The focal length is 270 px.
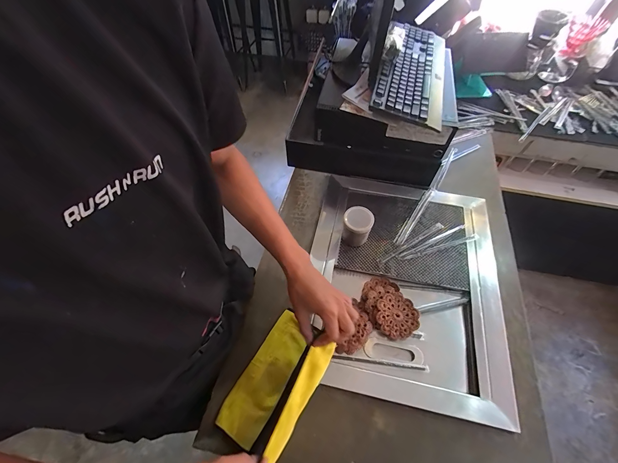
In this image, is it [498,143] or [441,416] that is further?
[498,143]

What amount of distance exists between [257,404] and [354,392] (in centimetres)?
17.8

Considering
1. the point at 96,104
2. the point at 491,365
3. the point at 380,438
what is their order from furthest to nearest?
the point at 491,365, the point at 380,438, the point at 96,104

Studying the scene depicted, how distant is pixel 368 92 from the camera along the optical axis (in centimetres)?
66.3

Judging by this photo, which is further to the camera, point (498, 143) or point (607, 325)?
point (607, 325)

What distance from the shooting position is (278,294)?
610mm

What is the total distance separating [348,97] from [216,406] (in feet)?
2.396

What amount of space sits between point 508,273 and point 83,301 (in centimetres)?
78.0

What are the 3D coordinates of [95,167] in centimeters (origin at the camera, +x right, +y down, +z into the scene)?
(-12.6, -3.8, 16.1)

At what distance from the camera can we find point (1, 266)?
143 millimetres

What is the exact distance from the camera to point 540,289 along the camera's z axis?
155.4 centimetres

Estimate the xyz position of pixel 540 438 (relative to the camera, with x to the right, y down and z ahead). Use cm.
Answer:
(40.7, 36.5, 48.0)

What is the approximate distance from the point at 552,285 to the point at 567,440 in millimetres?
756

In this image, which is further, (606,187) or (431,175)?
(606,187)

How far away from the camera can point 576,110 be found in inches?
38.41

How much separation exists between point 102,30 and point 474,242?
0.757 meters

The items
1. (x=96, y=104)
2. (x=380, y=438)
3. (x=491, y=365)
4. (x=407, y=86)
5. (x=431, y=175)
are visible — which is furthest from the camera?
(x=431, y=175)

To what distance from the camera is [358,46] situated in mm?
784

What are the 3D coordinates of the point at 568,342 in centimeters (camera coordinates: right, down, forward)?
(137.1, 58.9, 144.2)

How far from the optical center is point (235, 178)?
0.440 m

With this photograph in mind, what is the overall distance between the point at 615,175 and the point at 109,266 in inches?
59.14

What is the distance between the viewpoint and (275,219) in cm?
45.9

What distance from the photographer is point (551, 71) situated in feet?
3.688
